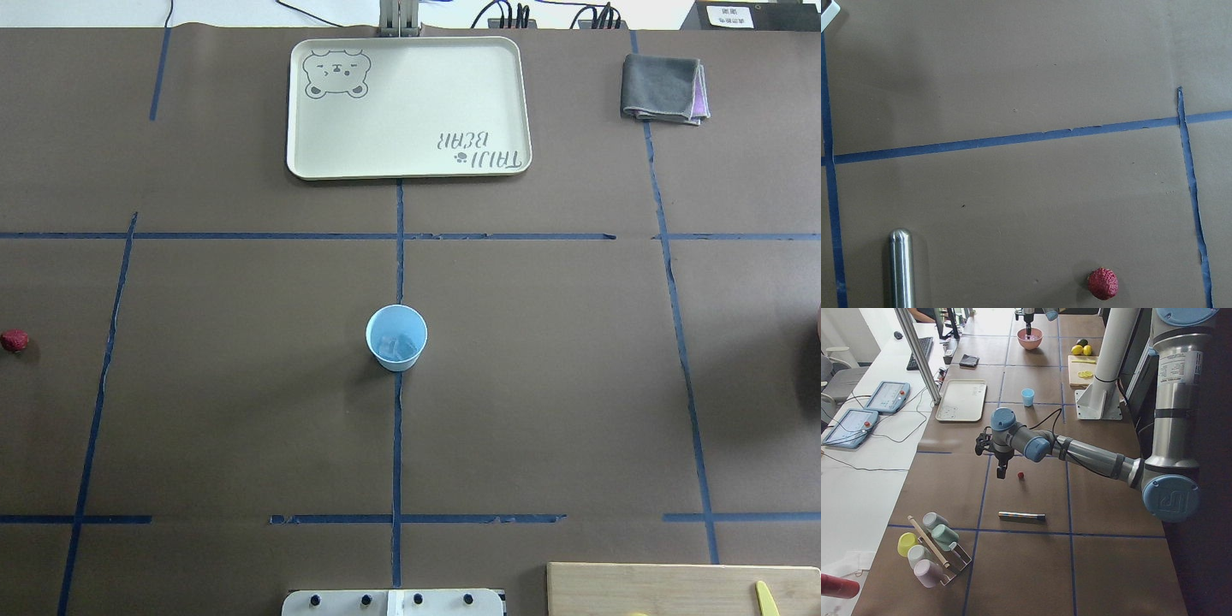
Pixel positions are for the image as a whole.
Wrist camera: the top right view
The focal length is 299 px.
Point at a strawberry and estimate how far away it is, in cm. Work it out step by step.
Pixel: (1103, 283)
Endpoints: (1087, 284), (1118, 284)
Size in the image = 1118 − 1087 = 31 px
True size ≈ 3.2 cm
Depth = focal length × true size ÷ size in the image = 299 × 3.2 ÷ 31 = 30.9 cm
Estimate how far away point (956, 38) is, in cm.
33.9
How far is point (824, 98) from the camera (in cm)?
32.4
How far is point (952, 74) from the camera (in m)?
0.335
